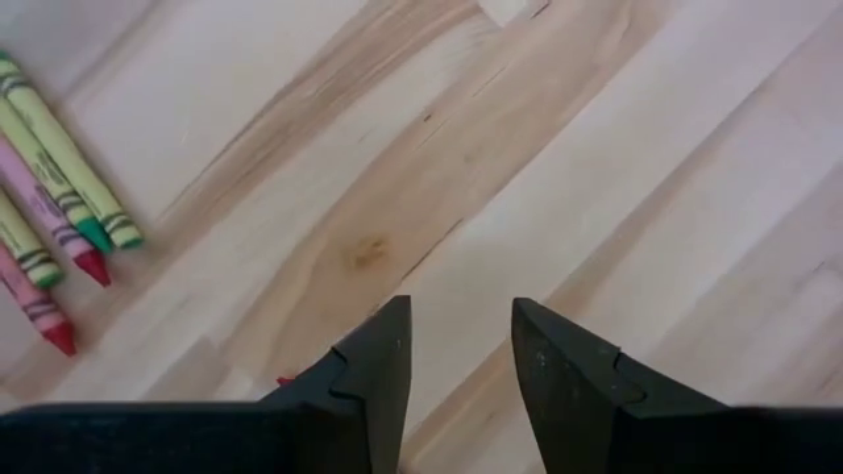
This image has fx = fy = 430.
(1) how far r the fingers from the pink crayon seen at x=81, y=250
Give it in mm.
Solution: 146
